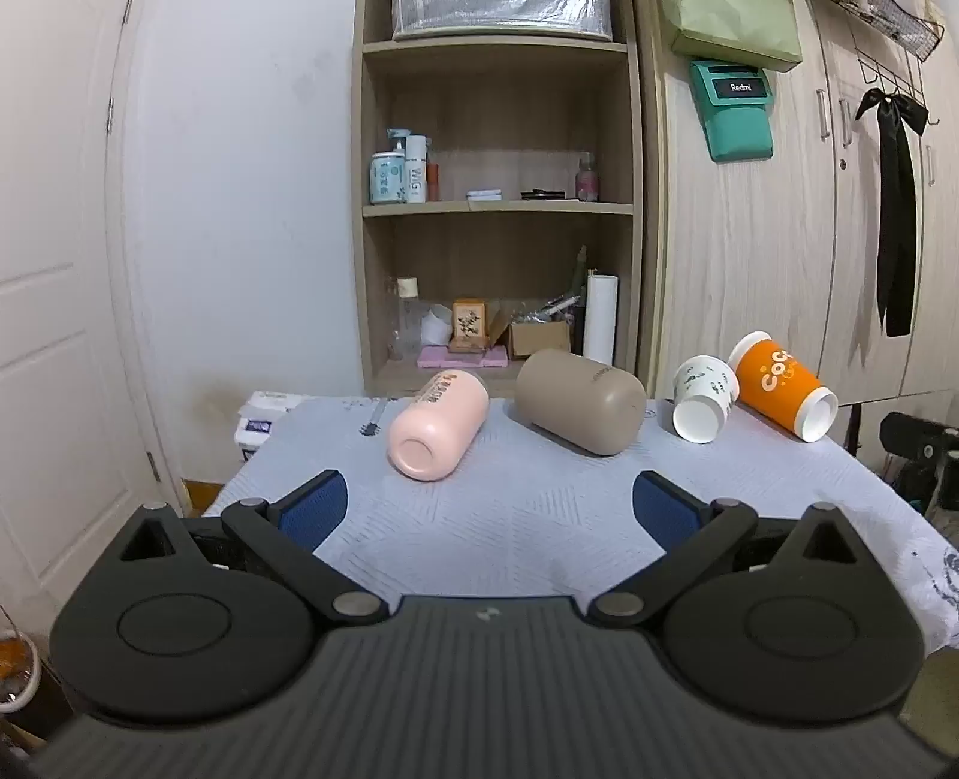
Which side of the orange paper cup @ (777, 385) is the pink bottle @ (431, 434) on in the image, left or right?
Left.

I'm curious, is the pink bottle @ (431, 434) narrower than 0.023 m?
No.

